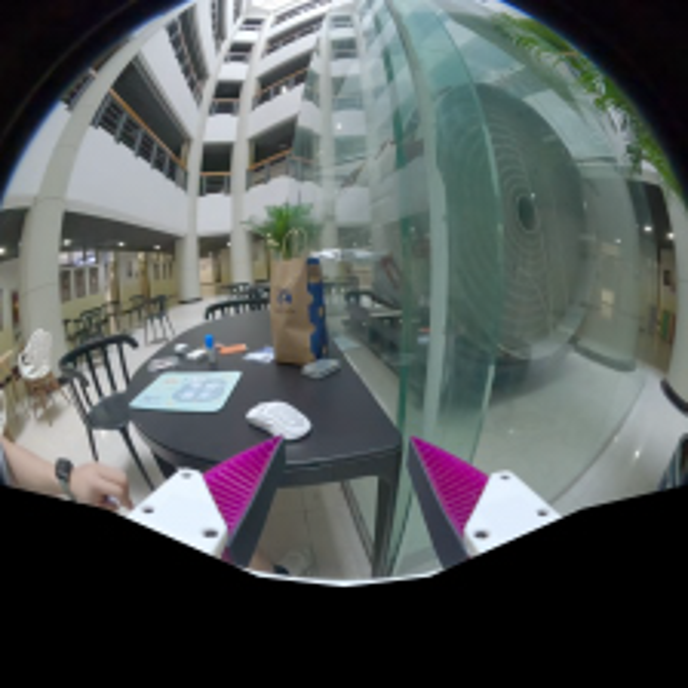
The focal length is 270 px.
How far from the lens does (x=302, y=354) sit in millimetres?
734

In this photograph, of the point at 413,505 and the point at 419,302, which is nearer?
the point at 419,302

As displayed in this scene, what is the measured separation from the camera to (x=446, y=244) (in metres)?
0.321

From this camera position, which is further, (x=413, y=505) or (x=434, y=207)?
(x=413, y=505)

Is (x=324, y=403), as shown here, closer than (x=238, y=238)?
Yes

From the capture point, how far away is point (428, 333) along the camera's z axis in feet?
1.226

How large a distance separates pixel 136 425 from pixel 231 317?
3.804 feet

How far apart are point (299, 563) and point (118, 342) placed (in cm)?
144.9

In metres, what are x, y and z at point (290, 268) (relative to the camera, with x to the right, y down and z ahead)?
(-0.143, -0.196, 0.683)

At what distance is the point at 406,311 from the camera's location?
16.18 inches

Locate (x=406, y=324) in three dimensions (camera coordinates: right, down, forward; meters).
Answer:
(0.098, -0.030, 0.414)

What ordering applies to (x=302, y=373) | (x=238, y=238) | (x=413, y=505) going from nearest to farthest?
(x=413, y=505)
(x=302, y=373)
(x=238, y=238)

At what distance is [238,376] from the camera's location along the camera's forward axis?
2.198 ft

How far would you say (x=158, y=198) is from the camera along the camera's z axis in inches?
188.71

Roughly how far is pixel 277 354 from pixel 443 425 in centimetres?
51.5

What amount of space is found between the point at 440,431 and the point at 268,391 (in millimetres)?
380

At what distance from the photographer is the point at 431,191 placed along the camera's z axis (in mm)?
306

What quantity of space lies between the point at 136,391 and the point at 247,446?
0.432 metres

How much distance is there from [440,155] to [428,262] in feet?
0.529

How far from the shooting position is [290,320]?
714 mm

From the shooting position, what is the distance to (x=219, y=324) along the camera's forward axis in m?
1.355

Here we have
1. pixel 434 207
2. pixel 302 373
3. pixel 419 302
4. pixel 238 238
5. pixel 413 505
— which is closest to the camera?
pixel 434 207

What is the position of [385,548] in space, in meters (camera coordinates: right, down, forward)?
(0.108, 0.543, 0.549)
